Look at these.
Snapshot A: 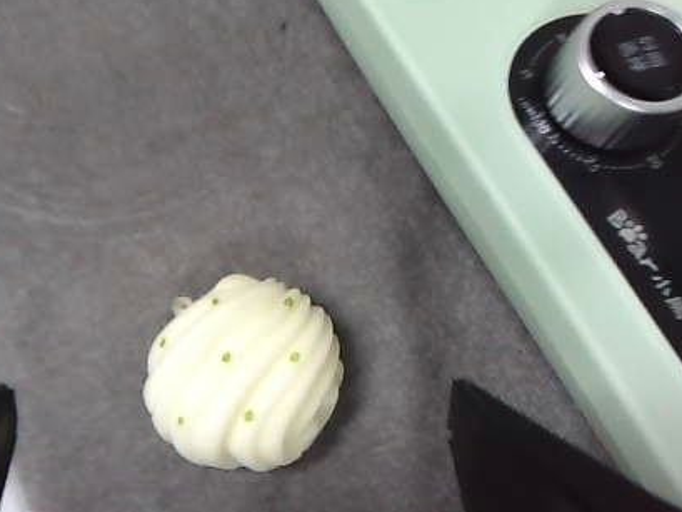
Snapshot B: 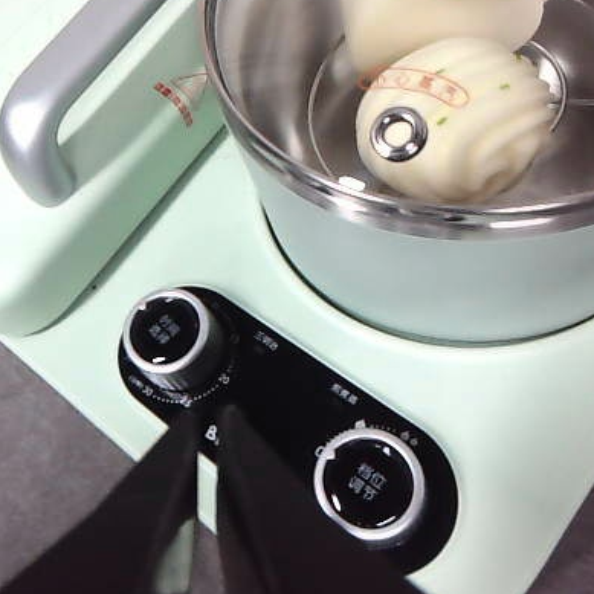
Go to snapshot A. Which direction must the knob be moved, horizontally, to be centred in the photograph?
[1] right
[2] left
[2] left
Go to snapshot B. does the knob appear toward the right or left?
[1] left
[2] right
[1] left
